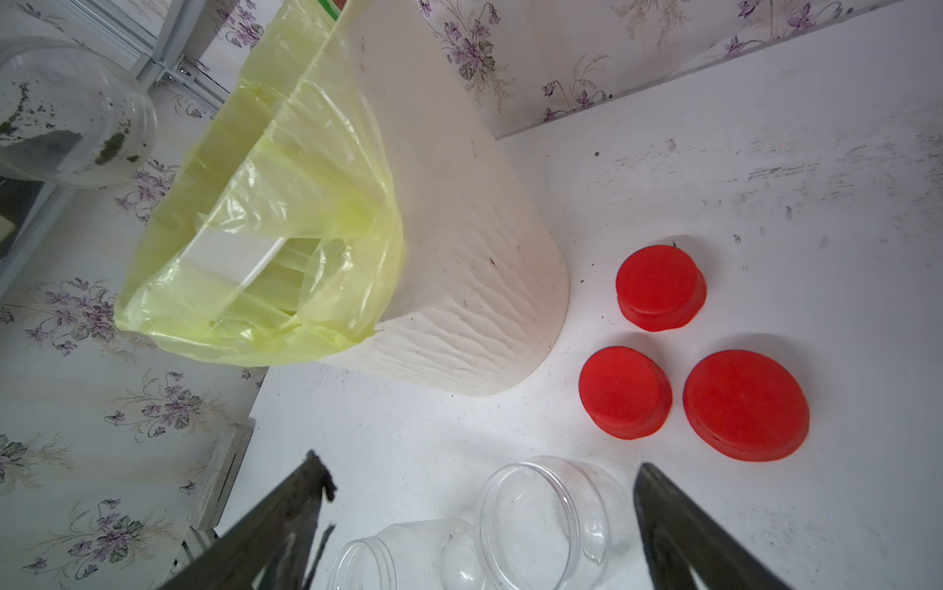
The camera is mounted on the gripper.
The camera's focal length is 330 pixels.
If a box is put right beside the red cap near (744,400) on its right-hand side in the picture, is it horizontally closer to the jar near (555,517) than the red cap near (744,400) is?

no

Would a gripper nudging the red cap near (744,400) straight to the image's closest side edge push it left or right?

right

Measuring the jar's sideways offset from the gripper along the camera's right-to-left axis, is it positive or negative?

negative

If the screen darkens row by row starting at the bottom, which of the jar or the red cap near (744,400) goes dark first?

the jar

